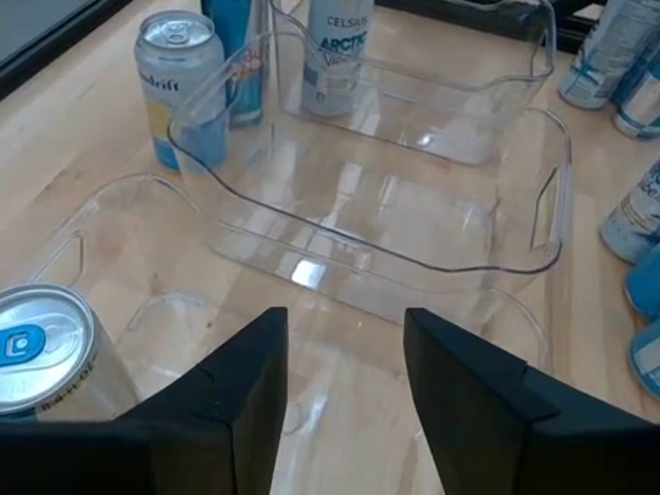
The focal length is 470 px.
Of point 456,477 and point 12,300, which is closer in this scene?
point 456,477

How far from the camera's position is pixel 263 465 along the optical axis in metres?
0.073

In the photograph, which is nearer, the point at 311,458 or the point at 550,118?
the point at 311,458

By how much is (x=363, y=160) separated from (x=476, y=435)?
0.395 m

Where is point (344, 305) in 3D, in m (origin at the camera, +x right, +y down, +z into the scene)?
(0.010, 0.044, 0.352)

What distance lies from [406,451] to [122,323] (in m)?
0.209

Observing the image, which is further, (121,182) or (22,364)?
(121,182)

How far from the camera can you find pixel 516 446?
64 mm

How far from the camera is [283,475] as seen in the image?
0.275 m

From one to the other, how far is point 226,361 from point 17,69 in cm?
52.8

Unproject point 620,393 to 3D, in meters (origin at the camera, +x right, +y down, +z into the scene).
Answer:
(0.206, 0.104, 0.336)

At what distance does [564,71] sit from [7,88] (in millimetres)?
639

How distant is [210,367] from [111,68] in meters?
0.523

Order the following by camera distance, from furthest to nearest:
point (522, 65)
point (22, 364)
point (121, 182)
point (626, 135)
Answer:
point (522, 65) > point (626, 135) > point (121, 182) > point (22, 364)

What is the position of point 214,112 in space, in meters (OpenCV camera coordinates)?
(-0.093, -0.108, 0.372)

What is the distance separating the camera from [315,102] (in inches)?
18.55

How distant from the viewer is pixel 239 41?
1.264 feet

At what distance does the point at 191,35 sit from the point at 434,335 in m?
0.319

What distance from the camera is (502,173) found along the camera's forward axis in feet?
1.528

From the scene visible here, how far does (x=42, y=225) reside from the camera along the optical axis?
361 millimetres

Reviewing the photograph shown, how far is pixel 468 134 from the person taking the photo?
0.496 meters

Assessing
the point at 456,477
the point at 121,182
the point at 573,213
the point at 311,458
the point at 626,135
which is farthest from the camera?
the point at 626,135

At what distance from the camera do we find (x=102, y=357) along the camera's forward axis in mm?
176
